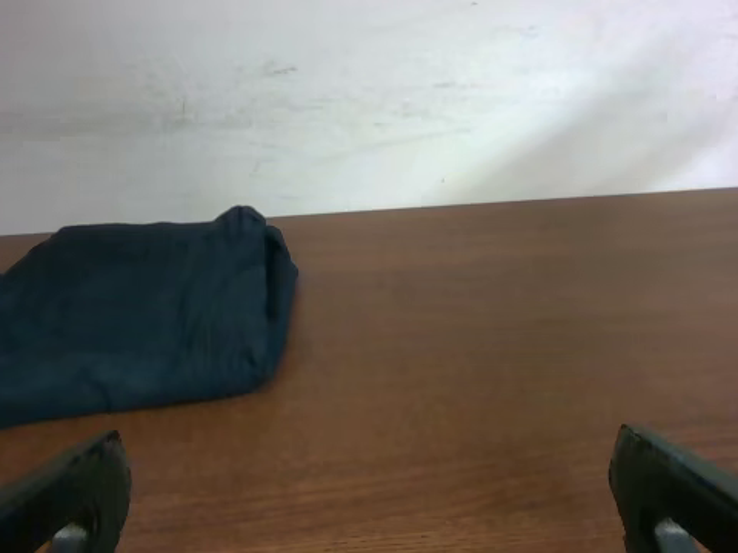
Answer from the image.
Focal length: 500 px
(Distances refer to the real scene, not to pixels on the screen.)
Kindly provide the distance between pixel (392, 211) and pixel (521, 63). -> Approx. 9 in
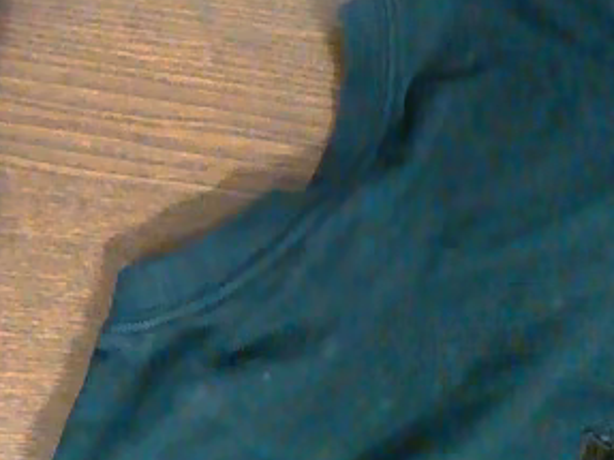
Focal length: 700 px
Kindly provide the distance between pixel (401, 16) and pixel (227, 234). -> Approx. 4 in
